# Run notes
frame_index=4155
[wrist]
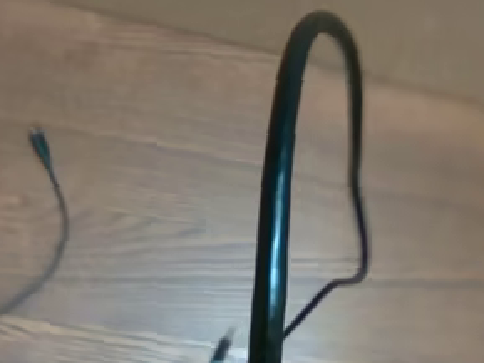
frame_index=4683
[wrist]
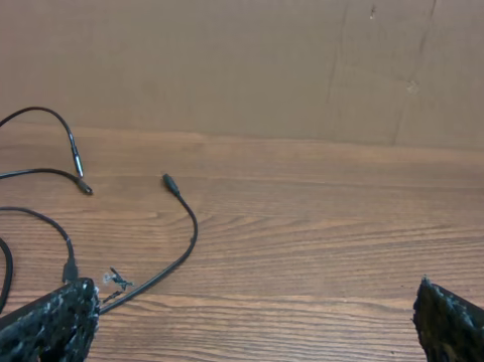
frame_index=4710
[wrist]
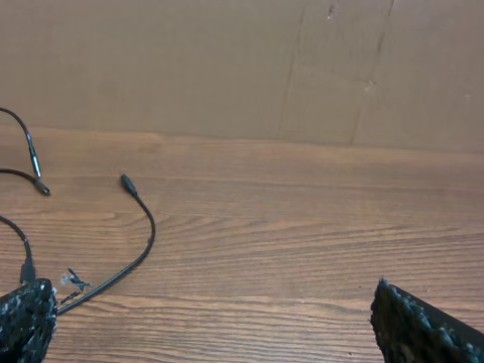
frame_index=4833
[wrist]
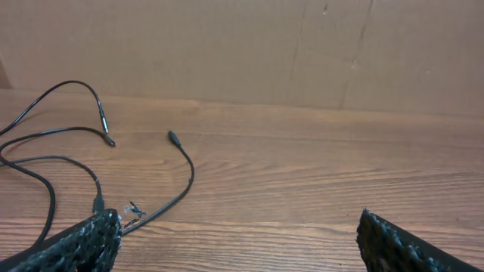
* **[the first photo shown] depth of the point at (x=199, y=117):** 25.7 inches
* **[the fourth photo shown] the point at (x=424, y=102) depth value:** 25.5 inches
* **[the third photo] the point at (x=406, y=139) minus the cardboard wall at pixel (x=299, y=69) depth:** 3.5 inches
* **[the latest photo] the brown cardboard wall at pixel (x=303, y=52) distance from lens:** 22.6 inches
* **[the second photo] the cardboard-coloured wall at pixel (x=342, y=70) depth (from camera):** 22.2 inches
